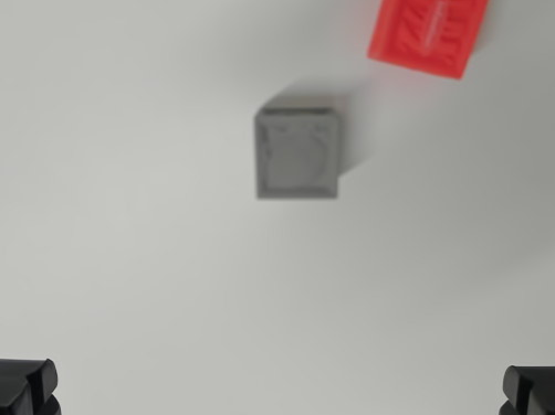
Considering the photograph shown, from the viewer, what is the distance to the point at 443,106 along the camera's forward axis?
0.400 metres

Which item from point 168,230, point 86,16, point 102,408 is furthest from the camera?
point 102,408

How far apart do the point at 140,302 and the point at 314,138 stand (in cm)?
20.0

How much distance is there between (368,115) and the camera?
1.324ft

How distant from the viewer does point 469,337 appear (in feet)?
1.462

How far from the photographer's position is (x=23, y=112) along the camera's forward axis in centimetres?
41.2

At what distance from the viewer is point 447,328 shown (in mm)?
444

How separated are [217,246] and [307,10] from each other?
183 millimetres

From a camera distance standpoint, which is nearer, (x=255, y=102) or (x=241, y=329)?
(x=255, y=102)

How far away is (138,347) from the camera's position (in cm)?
45.7

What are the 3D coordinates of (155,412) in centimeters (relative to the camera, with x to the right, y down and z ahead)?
(-10.3, 17.4, 47.3)

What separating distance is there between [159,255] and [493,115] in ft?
0.881

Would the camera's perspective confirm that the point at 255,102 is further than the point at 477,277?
No

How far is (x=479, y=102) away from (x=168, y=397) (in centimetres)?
33.9

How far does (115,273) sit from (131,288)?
1.7cm

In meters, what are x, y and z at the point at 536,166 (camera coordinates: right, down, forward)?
(0.189, -0.030, 0.409)

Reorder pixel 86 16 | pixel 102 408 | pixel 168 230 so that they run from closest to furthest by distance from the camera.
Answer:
pixel 86 16 < pixel 168 230 < pixel 102 408

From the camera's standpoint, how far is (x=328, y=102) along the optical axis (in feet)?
1.319

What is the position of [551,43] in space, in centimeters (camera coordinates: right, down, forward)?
(18.8, -11.2, 38.7)

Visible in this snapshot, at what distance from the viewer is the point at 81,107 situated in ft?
1.343

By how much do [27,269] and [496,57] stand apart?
38.3cm

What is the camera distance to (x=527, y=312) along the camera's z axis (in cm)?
43.9
